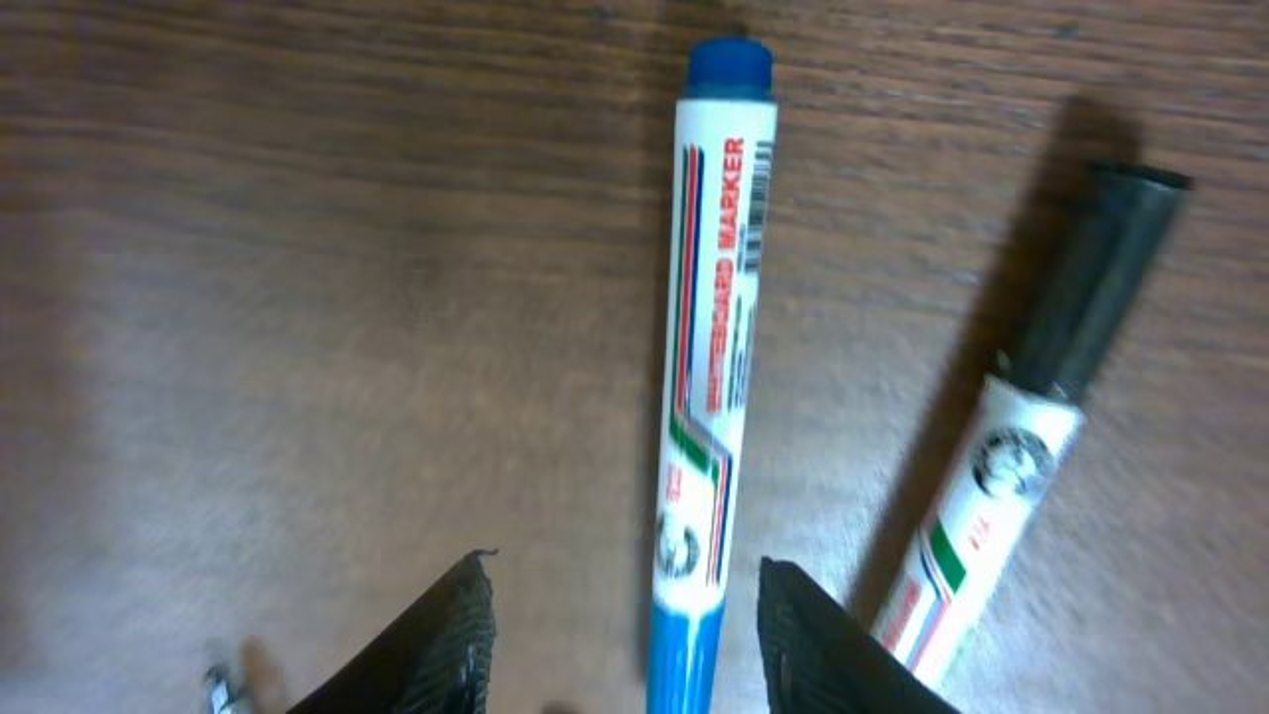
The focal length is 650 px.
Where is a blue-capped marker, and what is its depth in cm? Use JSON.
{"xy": [724, 119], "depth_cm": 9.7}
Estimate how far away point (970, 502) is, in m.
0.12
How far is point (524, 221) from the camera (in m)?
0.12
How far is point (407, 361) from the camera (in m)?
0.13
